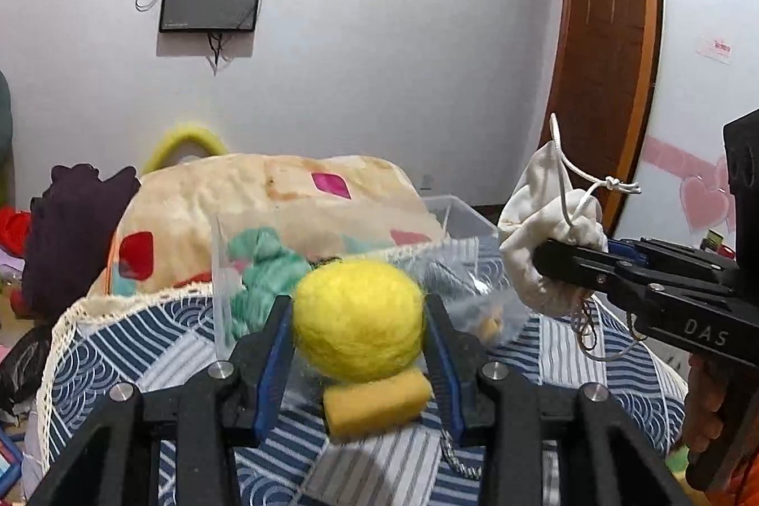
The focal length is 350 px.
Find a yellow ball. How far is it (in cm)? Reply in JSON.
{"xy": [357, 312], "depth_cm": 10.0}
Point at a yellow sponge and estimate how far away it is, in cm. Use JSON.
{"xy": [379, 406], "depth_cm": 18.5}
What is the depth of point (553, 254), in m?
0.15
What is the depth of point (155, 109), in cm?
121.9
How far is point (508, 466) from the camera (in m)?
0.05
